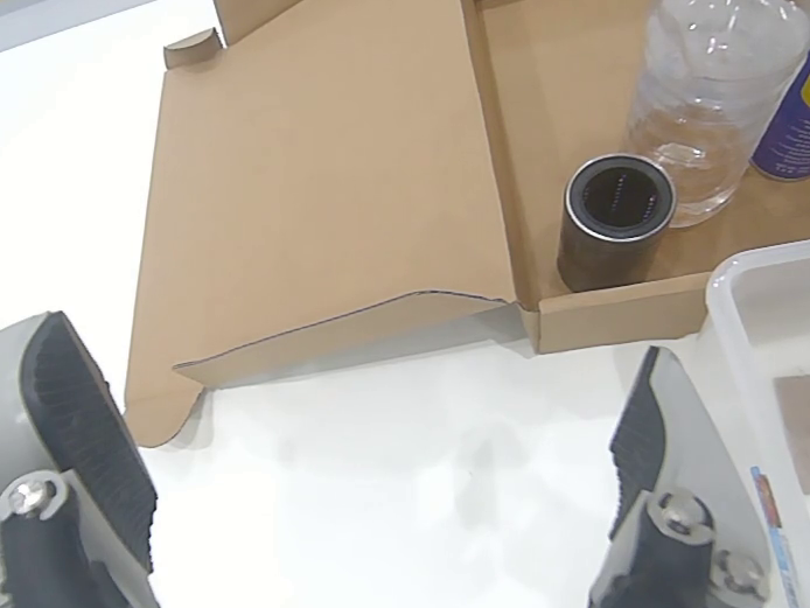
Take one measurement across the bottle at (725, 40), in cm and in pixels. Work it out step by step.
Real size ≈ 6.2 cm
Opposite edges: (655, 2), (793, 76)
Apparent size = √((793 - 655)² + (76 - 2)²) = 157 px
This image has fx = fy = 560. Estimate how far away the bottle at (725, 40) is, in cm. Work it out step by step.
Depth = focal length × real size / apparent size = 560 × 6.2 / 157 = 22.1 cm
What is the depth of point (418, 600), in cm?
29.2
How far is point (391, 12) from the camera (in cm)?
38.0
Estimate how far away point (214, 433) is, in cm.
35.9
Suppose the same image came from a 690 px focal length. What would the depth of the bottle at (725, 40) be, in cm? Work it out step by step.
Depth = focal length × real size / apparent size = 690 × 6.2 / 157 = 27.2 cm
